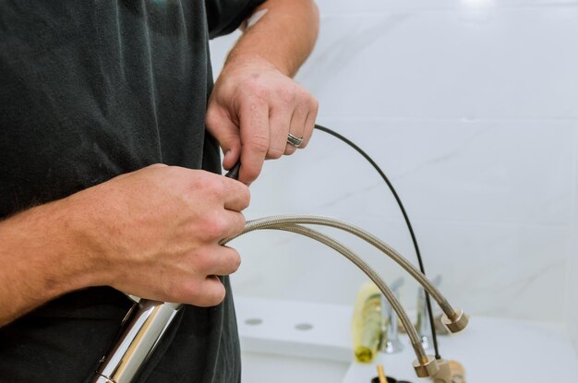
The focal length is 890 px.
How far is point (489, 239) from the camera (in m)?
1.266
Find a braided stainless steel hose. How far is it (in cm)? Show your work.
Location: (371, 239)
Endpoints: (249, 221), (465, 317)
Span in pixels = √((465 − 249)² + (317 − 221)²) = 236 px
Physical span ≈ 18.6 cm
Distance = focal length × physical span ÷ span in pixels = 890 × 18.6 ÷ 236 = 70.1 cm
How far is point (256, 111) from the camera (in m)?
0.702
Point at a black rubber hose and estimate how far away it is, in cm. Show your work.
Location: (405, 218)
Endpoints: (322, 125), (440, 358)
Span in pixels = √((440 − 322)² + (358 − 125)²) = 261 px
Physical span ≈ 30.8 cm
Distance = focal length × physical span ÷ span in pixels = 890 × 30.8 ÷ 261 = 105.0 cm
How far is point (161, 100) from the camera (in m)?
0.723
